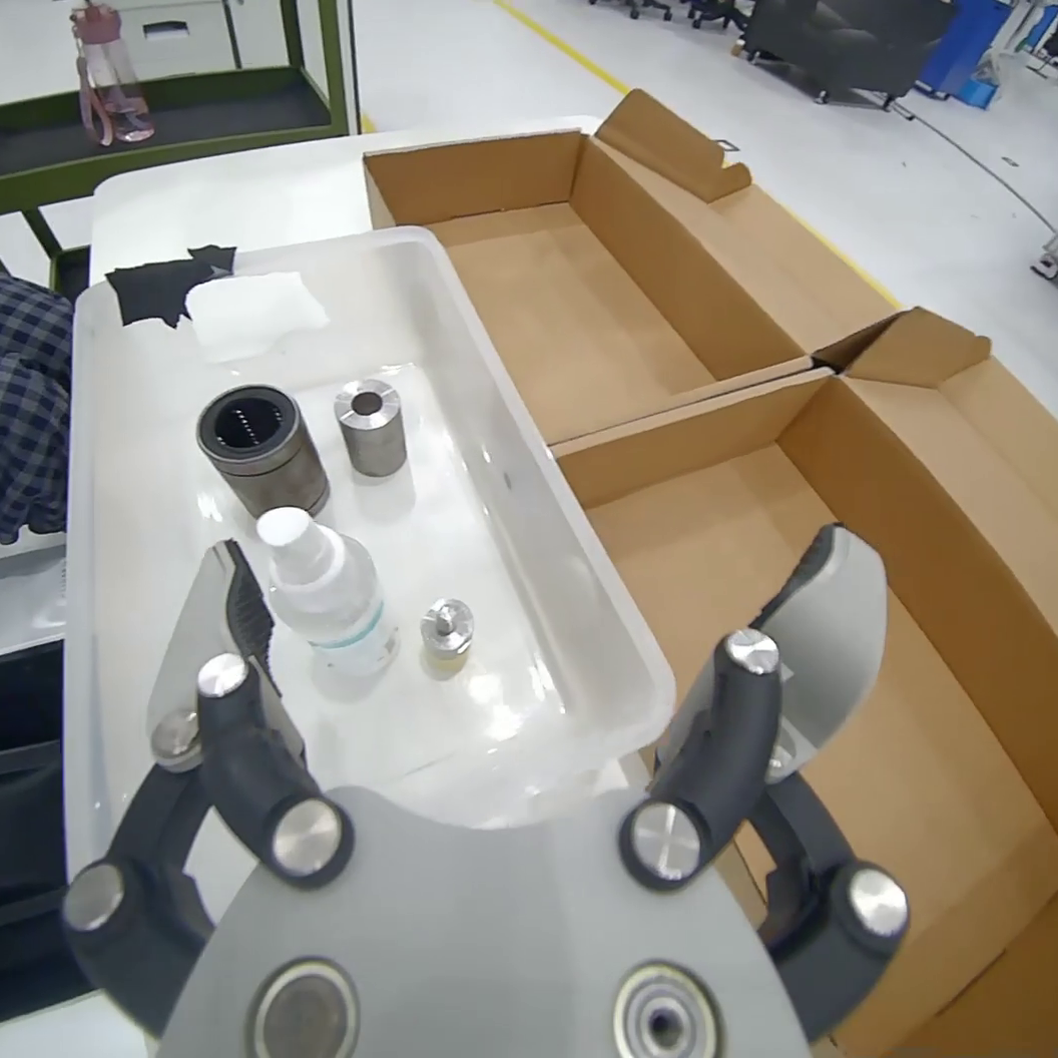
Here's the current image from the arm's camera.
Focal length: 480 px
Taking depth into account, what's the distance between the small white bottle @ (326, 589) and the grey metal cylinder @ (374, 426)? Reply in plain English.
The real-world distance between the small white bottle and the grey metal cylinder is approximately 13 cm.
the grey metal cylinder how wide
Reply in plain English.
The breadth of the grey metal cylinder is about 3 cm.
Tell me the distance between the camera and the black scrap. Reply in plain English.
The camera sees the black scrap at a depth of 25 cm.
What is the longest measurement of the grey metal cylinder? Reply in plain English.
In real life, the grey metal cylinder is about 6 cm long.
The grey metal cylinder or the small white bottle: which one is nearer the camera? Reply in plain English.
Weighing the grey metal cylinder against the small white bottle for camera distance, the nearer is the small white bottle.
